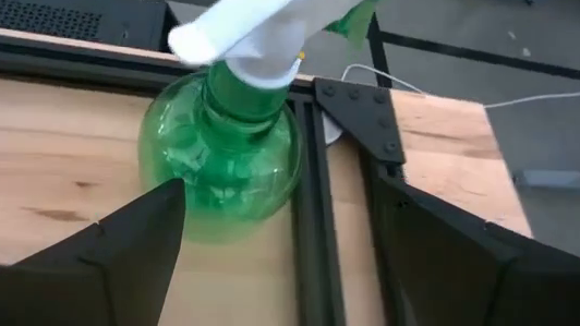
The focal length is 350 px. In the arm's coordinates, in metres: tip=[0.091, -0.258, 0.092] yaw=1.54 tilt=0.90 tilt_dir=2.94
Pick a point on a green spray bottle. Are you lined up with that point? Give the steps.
Green spray bottle: at (230, 157)
Where the gripper would land, going straight down: (226, 257)
Gap right in the picture ≈ -0.010 m
Gap up in the picture ≈ 0.032 m
Picture right, in the arm's axes = (cos(yaw), sin(yaw)) = (cos(1.54), sin(1.54)) = (0.031, 1.000)
Picture up, in the arm's axes = (-sin(yaw), cos(yaw)) = (-1.000, 0.031)
Move = gap right × picture right + gap up × picture up = -0.010 × (0.031, 1.000) + 0.032 × (-1.000, 0.031) = (-0.032, -0.009) m
New position = tip + move = (0.091, -0.258) + (-0.032, -0.009) = (0.059, -0.267) m
Length of the move = √((-0.032)² + (-0.009)²) = 0.033 m
Lined up (within 0.02 m)? 0.033 ≥ 0.02, so no
